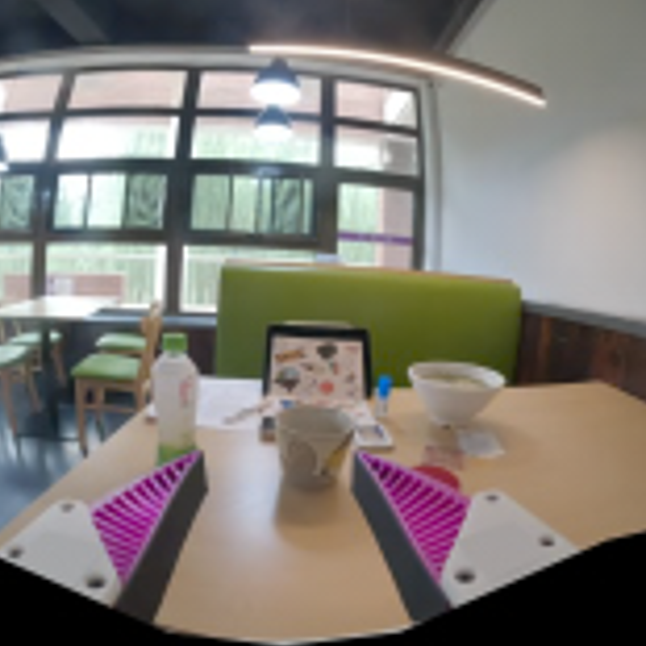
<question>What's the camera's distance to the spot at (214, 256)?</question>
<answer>3.21 m</answer>
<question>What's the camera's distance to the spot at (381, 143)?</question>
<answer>3.35 m</answer>
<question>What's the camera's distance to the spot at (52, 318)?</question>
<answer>1.57 m</answer>
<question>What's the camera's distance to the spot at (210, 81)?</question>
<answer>2.88 m</answer>
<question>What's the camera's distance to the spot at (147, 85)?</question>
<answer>2.68 m</answer>
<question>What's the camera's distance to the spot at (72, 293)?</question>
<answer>2.84 m</answer>
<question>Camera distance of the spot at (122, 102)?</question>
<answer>2.63 m</answer>
